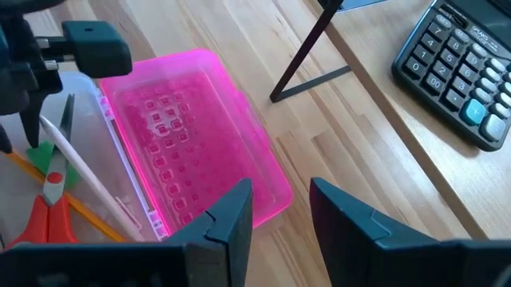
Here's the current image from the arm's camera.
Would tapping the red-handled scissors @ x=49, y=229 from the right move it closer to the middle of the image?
no
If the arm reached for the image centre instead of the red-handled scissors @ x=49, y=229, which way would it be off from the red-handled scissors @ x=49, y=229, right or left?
right
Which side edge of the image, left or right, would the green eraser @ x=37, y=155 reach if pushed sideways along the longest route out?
right
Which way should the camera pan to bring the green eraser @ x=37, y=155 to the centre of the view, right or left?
left
